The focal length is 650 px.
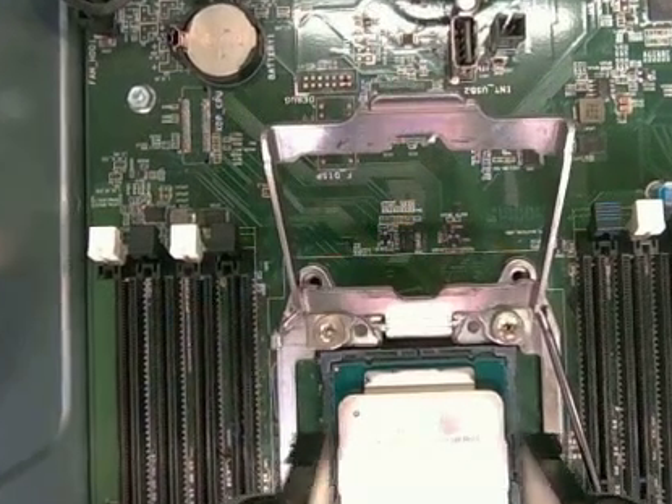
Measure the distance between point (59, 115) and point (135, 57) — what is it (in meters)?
0.026

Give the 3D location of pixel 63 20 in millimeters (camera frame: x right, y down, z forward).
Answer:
(-73, -63, 175)

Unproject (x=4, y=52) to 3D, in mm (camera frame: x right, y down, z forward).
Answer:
(-77, -46, 151)

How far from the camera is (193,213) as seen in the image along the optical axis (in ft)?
0.588

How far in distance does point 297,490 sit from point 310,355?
0.055 meters

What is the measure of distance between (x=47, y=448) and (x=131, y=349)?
0.030 metres

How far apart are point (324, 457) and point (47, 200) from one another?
0.314 ft

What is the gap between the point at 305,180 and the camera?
0.176 m

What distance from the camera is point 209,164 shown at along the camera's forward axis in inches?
7.04

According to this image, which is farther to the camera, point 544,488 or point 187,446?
point 187,446

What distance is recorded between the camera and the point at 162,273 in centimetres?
17.5

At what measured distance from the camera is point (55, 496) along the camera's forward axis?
17.1 centimetres

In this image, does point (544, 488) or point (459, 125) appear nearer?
point (544, 488)

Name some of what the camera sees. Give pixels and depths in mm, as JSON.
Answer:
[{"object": "green motherboard", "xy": [412, 21], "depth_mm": 172}, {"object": "cpu cover", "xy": [418, 136], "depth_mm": 172}]

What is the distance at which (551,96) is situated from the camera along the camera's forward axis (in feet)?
0.553

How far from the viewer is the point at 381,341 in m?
0.170

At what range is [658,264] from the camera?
16.2 centimetres
